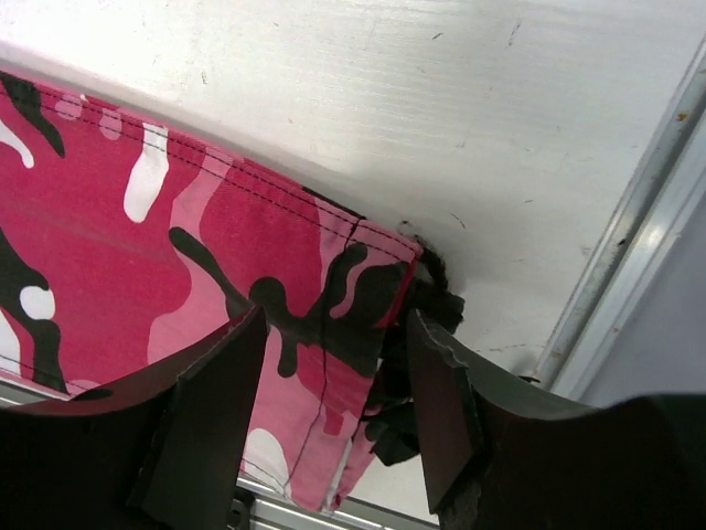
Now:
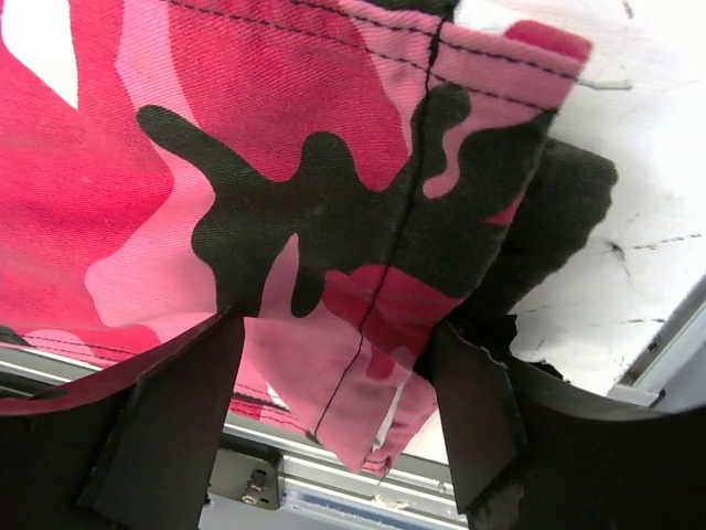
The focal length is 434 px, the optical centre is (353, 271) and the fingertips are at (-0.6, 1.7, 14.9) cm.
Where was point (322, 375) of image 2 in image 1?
[295, 430]
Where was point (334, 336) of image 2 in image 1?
[303, 401]
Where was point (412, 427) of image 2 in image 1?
[357, 472]
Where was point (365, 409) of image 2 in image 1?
[326, 455]
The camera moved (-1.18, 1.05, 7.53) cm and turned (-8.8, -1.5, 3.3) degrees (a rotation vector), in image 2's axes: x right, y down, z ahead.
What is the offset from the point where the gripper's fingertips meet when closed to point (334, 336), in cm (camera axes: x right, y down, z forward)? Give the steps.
In image 1: (303, 401)
Lens distortion: small, but the parallax is too slight for a reliable depth
Depth ≈ 14.2 cm
Right of the camera = (x − centre x) × depth ÷ focal length = (334 − 353) × 14.2 ÷ 434 = -0.6 cm
Down from the camera = (y − centre y) × depth ÷ focal length = (336 − 271) × 14.2 ÷ 434 = 2.1 cm
Offset = (right, down, depth) − fingertips = (-0.6, 2.1, 14.2) − (-0.6, 1.7, 14.9) = (0.0, 0.4, -0.7) cm
If I closed now, would that point be between the fingertips? yes
